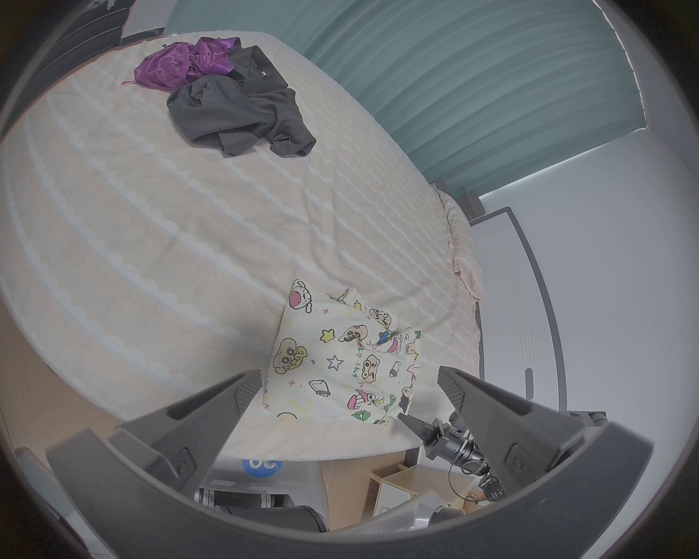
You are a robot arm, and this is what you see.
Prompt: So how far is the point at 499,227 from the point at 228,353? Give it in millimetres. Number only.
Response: 1692

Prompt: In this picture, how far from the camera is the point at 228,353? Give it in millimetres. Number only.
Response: 197

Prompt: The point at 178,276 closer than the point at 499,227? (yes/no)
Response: Yes.

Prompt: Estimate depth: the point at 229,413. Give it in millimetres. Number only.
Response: 63

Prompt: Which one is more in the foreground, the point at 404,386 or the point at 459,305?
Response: point at 404,386

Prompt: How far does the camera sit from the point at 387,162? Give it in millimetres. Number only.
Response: 748

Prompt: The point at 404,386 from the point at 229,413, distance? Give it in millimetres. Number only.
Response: 375

